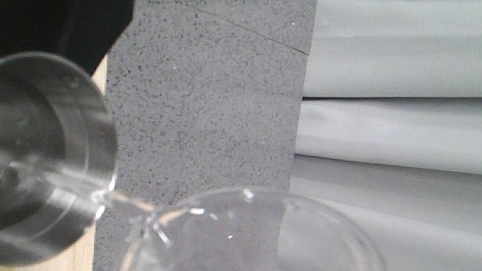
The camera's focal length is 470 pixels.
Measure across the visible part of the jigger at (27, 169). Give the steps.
Real span ≈ 4.8 cm
Edge pixels: (27, 52), (27, 263)
Apparent span = 263 − 52 = 211 px
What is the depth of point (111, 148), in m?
0.13
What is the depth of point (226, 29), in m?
0.43
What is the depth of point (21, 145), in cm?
13.0
